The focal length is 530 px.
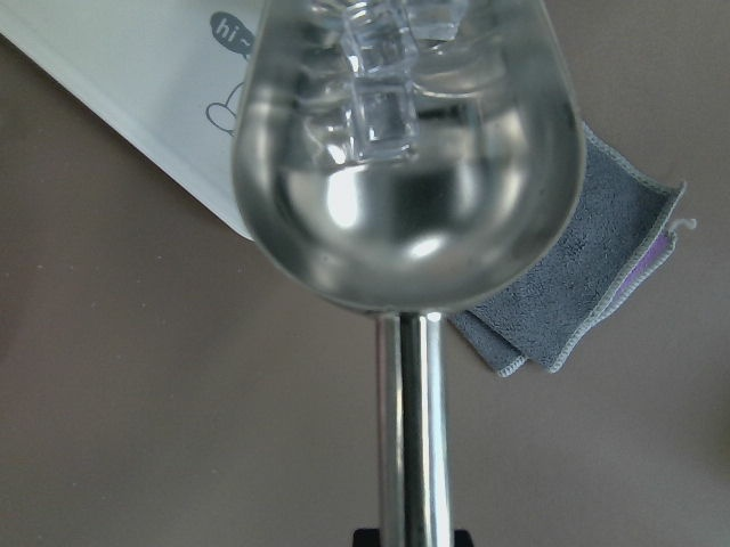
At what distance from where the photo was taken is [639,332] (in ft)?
1.06

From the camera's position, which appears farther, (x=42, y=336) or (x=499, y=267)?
(x=42, y=336)

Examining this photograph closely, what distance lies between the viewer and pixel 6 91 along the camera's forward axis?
11.17 inches

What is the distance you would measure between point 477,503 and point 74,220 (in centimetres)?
29.2

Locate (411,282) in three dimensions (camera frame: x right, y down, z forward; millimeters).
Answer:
(11, 3, 131)

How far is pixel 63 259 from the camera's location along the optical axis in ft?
0.97

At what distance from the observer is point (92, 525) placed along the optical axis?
1.043ft

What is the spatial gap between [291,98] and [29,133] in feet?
0.71

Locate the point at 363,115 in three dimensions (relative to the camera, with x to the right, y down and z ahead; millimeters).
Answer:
(-1, -42, 142)

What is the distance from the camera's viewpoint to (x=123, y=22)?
28.0cm

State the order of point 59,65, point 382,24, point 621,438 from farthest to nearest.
point 621,438
point 59,65
point 382,24

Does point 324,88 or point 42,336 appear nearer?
point 324,88

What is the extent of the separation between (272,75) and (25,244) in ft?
0.73

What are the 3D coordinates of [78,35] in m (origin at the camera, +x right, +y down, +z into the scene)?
(-0.153, -0.126, 0.280)

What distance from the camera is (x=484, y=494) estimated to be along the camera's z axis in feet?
1.08

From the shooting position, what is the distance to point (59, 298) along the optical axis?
300 mm

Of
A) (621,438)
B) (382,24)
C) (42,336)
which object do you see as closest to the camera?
(382,24)

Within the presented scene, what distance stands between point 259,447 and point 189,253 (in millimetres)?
123

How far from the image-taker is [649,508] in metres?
0.34

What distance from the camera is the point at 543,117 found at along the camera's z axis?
0.21 metres

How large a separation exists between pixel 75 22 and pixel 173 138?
7.8 cm

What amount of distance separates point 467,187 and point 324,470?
23.5 centimetres
